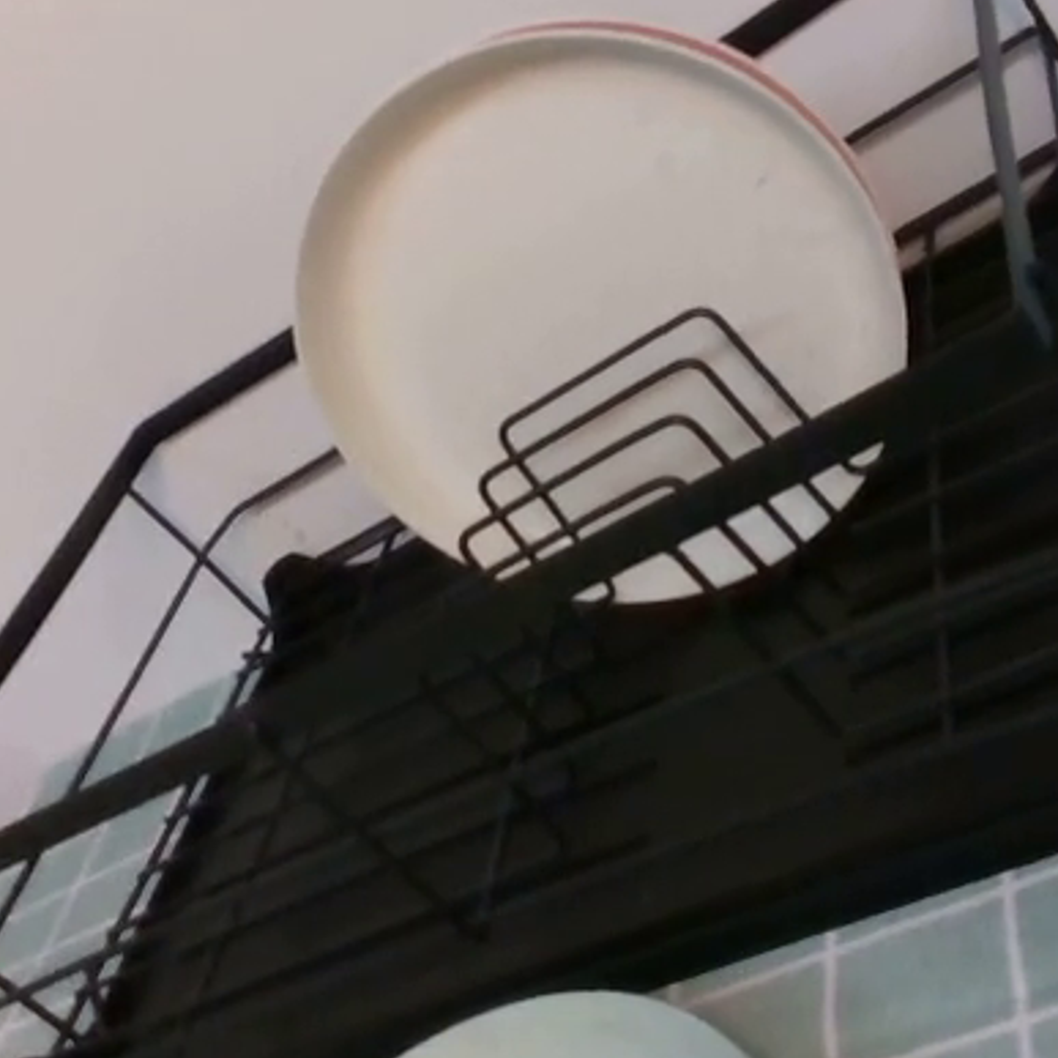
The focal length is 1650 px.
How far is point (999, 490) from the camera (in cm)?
45.7
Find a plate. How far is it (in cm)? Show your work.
Position in the image: (575, 187)
Endpoints: (320, 398), (831, 137)
Size in pixels = sqrt((831 - 320)**2 + (398 - 137)**2) = 574 px
Real size ~ 18.8 cm
Depth = focal length * real size / size in pixels = 1650 * 18.8 / 574 = 54.0 cm
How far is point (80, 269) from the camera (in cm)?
66.8
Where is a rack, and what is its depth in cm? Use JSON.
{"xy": [479, 783], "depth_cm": 50.8}
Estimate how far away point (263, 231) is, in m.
0.64
